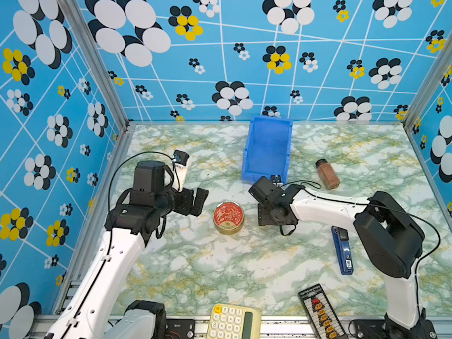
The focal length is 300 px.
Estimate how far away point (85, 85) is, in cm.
100.0
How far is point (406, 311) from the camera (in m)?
0.606
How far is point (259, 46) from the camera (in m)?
1.005
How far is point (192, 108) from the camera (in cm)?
122.2
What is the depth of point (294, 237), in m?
0.919
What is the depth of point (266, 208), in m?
0.869
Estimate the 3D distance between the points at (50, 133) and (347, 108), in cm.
103.6
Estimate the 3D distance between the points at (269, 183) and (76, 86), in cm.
69.4
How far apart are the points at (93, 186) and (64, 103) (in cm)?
31.5
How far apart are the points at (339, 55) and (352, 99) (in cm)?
21.8
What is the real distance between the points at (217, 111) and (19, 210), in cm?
72.5
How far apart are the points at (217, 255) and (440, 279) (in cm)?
63.9
